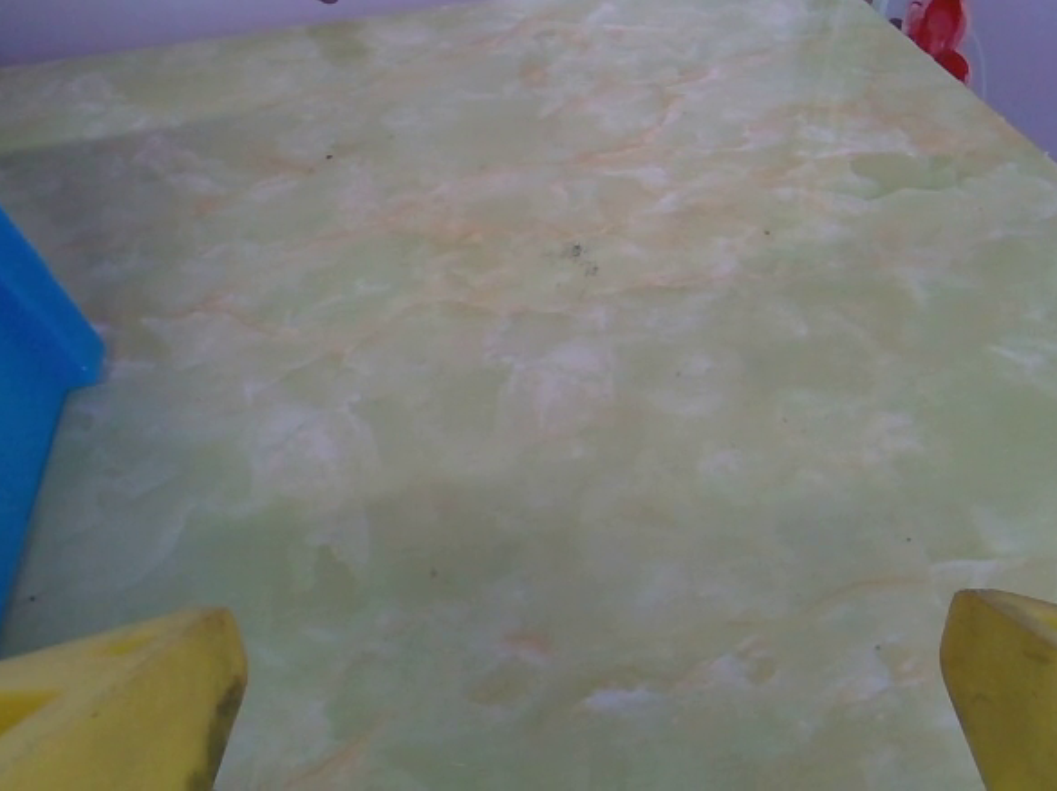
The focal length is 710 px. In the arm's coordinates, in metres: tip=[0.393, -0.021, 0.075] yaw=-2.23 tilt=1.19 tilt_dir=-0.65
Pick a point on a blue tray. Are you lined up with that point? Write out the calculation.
Blue tray: at (49, 353)
Spot straight below the gripper: (604, 761)
Error right in the picture ≈ -0.151 m
Error up in the picture ≈ 0.100 m
Picture right, in the arm's axes = (cos(yaw), sin(yaw)) = (cos(-2.23), sin(-2.23)) = (-0.612, -0.790)
Picture up, in the arm's axes = (-sin(yaw), cos(yaw)) = (0.790, -0.612)
Move = error right × picture right + error up × picture up = -0.151 × (-0.612, -0.790) + 0.100 × (0.790, -0.612) = (0.171, 0.058) m
Target = tip + move = (0.393, -0.021) + (0.171, 0.058) = (0.564, 0.037) m
Length of the move = √(0.171² + 0.058²) = 0.181 m
Lined up (within 0.02 m)? 0.181 ≥ 0.02, so no
